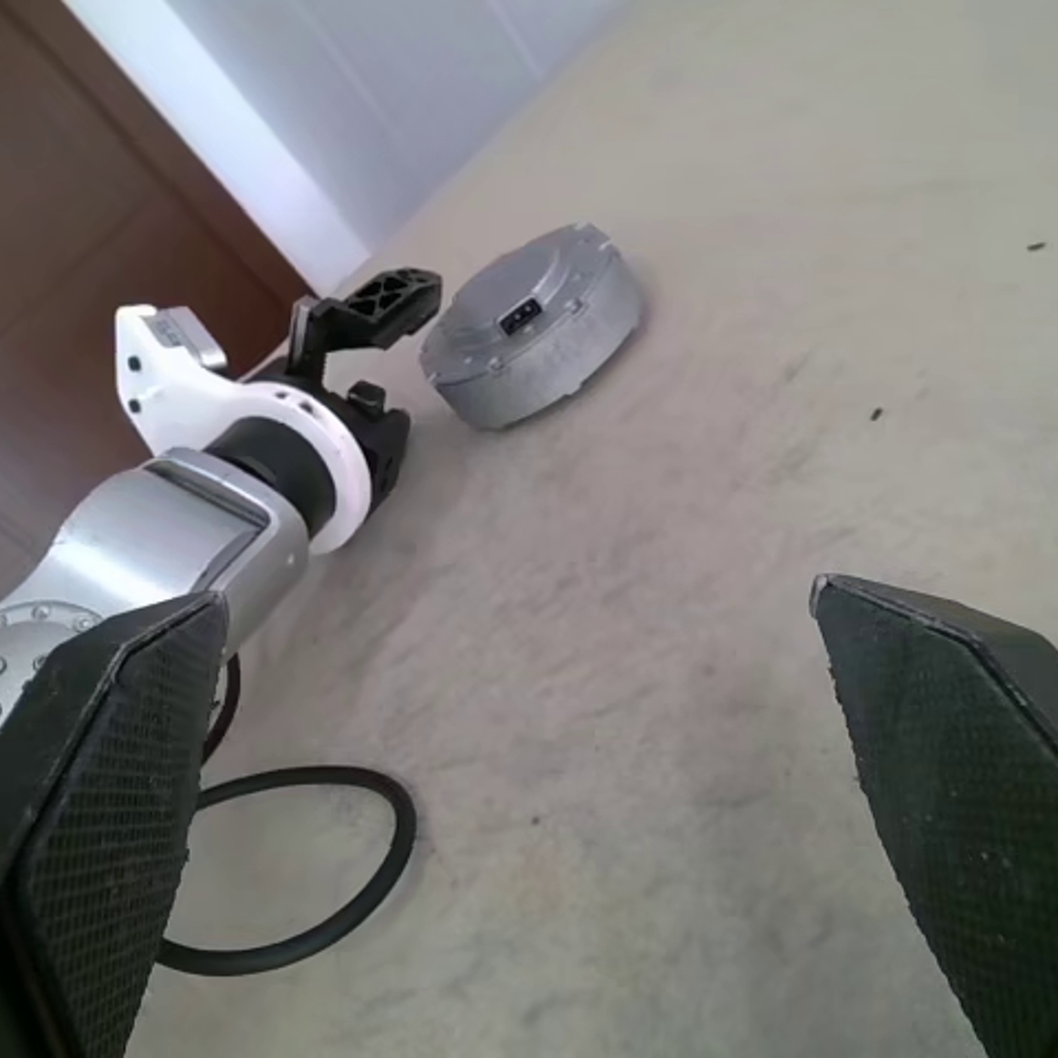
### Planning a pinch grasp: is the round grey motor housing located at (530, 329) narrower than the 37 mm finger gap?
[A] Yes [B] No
B

